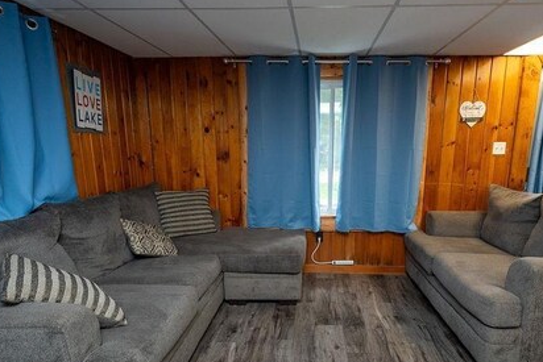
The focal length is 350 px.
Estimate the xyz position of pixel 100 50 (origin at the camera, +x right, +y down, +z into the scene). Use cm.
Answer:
(-140, -106, 322)

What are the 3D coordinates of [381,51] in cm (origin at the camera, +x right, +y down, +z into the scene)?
(99, -113, 321)

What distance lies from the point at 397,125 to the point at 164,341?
9.04 feet

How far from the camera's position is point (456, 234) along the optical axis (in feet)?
10.5

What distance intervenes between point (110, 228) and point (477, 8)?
274 centimetres

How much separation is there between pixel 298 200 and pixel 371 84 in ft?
4.23

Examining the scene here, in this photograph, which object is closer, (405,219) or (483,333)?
(483,333)

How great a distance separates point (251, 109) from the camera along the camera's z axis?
353 centimetres

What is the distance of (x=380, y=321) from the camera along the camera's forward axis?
2564mm

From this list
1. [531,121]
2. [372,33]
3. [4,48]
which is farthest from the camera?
[531,121]

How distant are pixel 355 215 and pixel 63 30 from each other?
2.79 metres

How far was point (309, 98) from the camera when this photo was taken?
11.2ft

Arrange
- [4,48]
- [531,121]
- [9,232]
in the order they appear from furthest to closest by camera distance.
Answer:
[531,121] → [4,48] → [9,232]

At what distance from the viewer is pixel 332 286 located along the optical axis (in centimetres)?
328

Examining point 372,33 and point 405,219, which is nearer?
point 372,33

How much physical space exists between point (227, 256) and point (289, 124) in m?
1.41

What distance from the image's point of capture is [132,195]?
10.00 ft

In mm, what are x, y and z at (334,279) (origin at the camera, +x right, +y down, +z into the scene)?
(640, 1002, 3435)

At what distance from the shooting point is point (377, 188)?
135 inches

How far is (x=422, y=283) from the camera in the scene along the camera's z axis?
294 centimetres

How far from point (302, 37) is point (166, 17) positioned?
986mm

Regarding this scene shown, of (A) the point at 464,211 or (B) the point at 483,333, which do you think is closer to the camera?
(B) the point at 483,333

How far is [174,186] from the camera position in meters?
3.75
